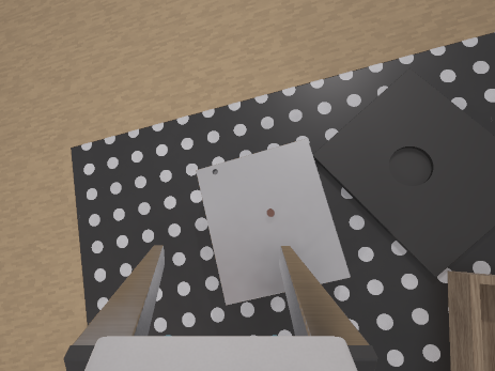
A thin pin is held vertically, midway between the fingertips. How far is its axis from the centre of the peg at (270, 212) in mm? 43 millimeters
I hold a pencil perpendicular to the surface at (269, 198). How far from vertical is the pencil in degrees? 0 deg
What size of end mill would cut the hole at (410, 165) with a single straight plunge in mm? 51 millimeters
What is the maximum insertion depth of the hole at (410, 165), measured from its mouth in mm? 7 millimeters
